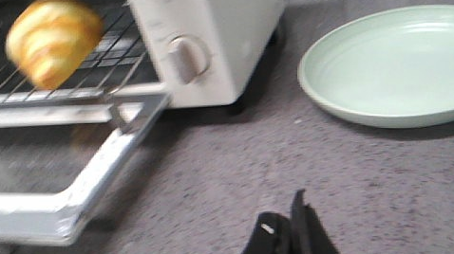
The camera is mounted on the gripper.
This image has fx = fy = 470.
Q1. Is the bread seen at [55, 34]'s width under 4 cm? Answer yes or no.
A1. no

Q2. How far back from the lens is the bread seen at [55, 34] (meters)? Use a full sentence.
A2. The z-distance from the camera to the bread seen at [55, 34] is 0.405 m.

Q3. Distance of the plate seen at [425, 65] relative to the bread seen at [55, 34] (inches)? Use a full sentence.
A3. As the crow flies, the bread seen at [55, 34] to the plate seen at [425, 65] is 13.0 in.

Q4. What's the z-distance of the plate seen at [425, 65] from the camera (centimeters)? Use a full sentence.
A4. From the viewpoint of this photo, the plate seen at [425, 65] is 43.6 cm away.

